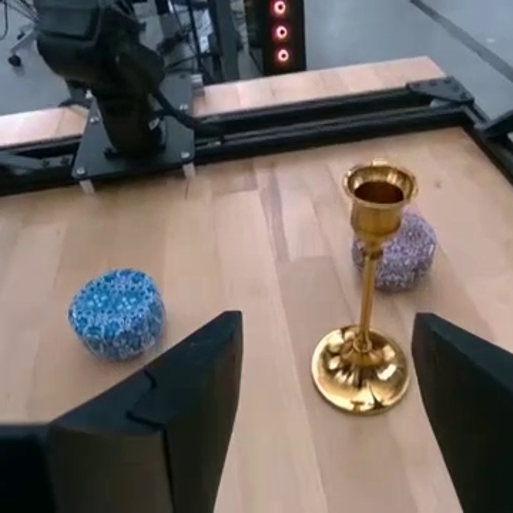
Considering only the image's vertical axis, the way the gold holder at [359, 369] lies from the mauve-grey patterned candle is down.
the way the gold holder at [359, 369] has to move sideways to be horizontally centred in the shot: left.
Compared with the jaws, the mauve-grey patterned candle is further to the right in the image.
